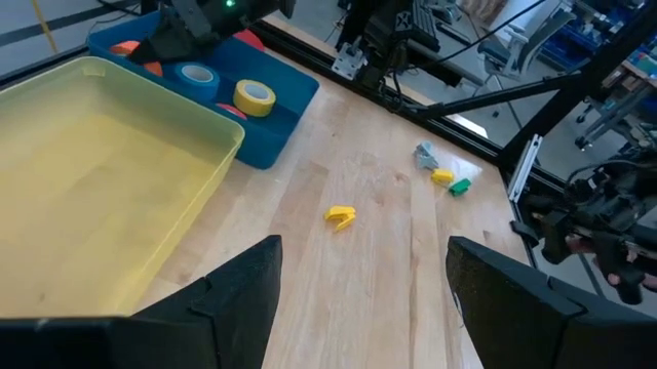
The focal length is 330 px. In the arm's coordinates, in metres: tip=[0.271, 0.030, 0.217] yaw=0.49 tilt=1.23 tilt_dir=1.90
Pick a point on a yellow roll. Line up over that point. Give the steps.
Yellow roll: pixel (253, 96)
Where the gripper would land: below the image
Offset right in the image ≈ -0.061 m
Offset up in the image ≈ 0.391 m
Image right, in the arm's axes = (cos(yaw), sin(yaw)) = (cos(0.49), sin(0.49)) = (0.882, 0.471)
Image up, in the arm's axes = (-sin(yaw), cos(yaw)) = (-0.471, 0.882)
Move = offset right × image right + offset up × image up = -0.061 × (0.882, 0.471) + 0.391 × (-0.471, 0.882) = (-0.238, 0.316) m
Goal = tip + move = (0.271, 0.030) + (-0.238, 0.316) = (0.033, 0.346) m
Distance to move = √((-0.238)² + 0.316²) = 0.396 m
Lined up before the move (within 0.02 m)? 0.396 ≥ 0.02, so no
